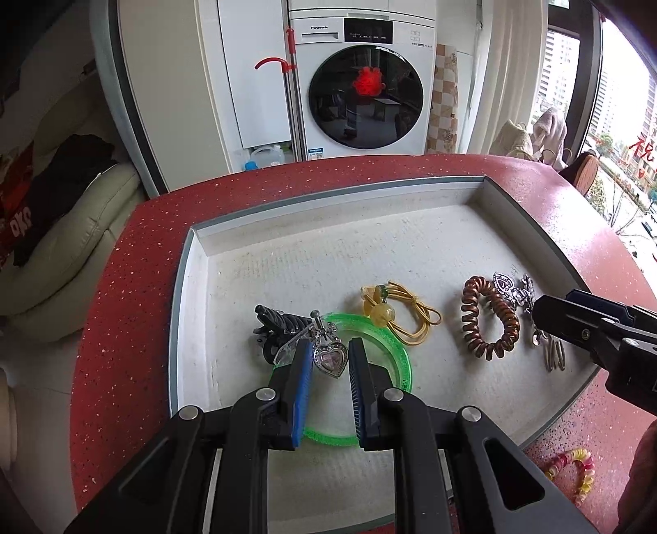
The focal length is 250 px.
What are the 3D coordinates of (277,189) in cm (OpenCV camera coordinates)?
(-6.1, -10.3, 27.0)

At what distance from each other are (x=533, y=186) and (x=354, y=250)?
1.073 ft

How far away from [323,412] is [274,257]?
0.124 metres

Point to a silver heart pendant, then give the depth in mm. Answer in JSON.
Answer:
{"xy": [329, 362], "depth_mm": 129}

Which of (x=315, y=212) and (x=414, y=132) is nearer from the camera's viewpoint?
(x=315, y=212)

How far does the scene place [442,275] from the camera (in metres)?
0.180

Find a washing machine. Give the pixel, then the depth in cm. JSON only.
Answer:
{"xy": [361, 82], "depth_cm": 78.8}

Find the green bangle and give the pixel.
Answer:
(394, 349)

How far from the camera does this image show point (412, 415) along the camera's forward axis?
0.065 meters

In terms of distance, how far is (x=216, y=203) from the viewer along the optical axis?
263 millimetres

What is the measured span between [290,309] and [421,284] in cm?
9.4

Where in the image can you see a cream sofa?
(62, 230)

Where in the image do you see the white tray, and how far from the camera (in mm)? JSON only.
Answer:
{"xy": [181, 288], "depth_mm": 146}

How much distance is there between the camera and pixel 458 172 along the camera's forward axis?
288 mm

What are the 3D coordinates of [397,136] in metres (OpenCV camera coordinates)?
(0.304, -0.668, 1.004)

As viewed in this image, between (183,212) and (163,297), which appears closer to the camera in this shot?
(163,297)

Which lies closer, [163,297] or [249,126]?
[163,297]

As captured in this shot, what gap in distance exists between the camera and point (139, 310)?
177 millimetres

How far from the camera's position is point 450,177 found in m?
0.210

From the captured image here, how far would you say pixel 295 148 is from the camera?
88.4cm

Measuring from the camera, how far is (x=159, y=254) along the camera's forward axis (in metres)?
0.219

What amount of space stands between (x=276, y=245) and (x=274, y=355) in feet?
0.336
